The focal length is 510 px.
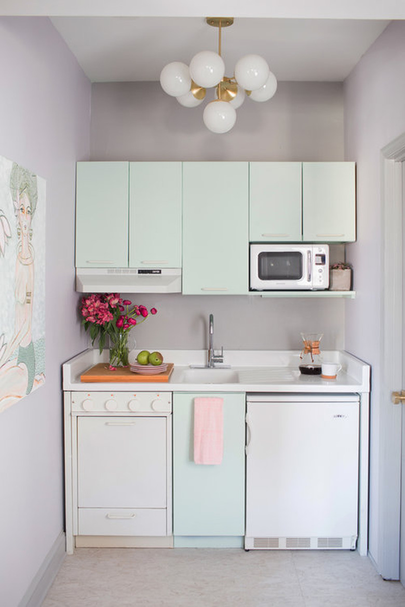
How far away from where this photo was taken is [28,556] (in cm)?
227

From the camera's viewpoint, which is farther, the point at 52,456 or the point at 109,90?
the point at 109,90

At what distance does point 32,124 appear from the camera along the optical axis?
2.28 m

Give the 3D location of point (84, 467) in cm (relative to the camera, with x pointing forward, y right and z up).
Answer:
(281, -65, -90)

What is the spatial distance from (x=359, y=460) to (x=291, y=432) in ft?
1.37

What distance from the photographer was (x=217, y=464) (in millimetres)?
2770

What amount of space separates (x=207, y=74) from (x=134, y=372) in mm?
1646

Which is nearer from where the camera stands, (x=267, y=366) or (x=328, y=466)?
(x=328, y=466)

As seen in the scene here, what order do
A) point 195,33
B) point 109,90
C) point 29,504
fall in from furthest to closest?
point 109,90 > point 195,33 > point 29,504

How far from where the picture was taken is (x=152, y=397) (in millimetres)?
2801

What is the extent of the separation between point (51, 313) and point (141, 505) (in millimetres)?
1170

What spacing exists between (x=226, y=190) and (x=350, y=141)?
34.2 inches

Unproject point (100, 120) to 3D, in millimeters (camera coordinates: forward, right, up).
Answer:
(3363, -669, 1206)

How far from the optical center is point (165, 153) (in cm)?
336

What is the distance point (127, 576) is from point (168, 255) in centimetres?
174

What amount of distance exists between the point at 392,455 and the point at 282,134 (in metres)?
2.08

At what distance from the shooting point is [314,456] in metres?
2.79

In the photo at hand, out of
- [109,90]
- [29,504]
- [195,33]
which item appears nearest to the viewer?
[29,504]

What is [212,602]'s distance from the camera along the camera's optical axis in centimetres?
237

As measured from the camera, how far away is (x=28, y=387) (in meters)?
2.18

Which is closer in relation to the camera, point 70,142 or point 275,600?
point 275,600

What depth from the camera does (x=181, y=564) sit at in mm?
2688

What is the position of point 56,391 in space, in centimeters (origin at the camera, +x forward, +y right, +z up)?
(271, -78, -47)
